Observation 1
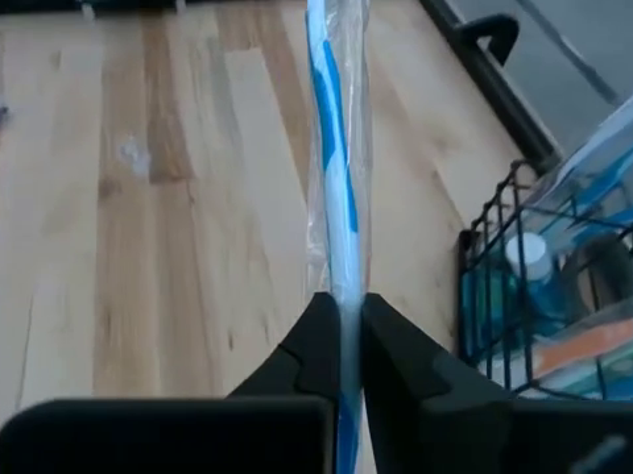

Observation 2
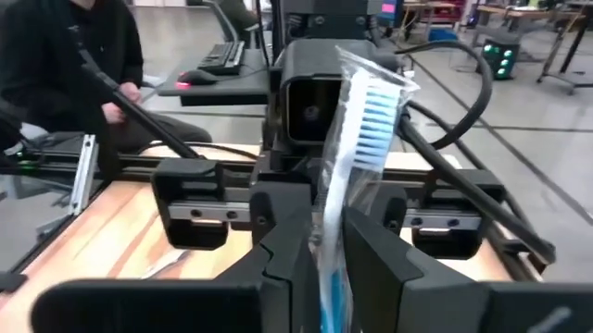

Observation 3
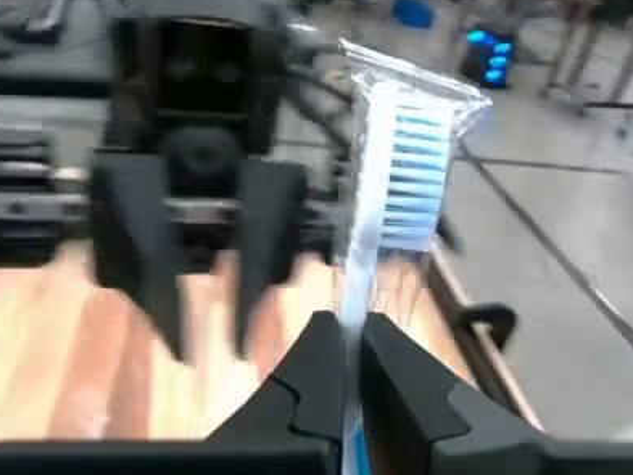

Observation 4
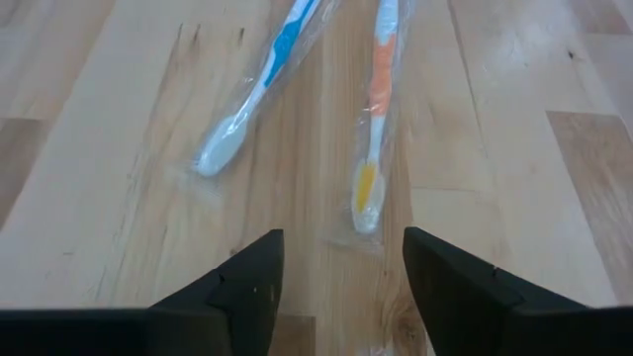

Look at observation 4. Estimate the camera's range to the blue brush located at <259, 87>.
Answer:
I'd say 16.6 centimeters.
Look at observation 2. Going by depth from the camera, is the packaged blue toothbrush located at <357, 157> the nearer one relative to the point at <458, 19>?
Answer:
Yes
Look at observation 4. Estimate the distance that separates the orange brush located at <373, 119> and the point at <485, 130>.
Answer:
I get 6.3 centimeters.
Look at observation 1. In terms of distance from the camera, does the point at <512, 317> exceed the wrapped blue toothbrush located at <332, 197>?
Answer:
Yes
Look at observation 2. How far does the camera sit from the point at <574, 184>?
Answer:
Close to 209.6 centimeters.
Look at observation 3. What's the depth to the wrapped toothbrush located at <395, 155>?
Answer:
It's about 10.5 centimeters away.
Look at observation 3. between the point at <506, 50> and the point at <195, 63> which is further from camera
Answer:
The point at <506, 50> lies farther out.
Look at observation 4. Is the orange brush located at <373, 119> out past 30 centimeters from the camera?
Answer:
No
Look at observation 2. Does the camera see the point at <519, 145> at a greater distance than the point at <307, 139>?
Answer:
Yes
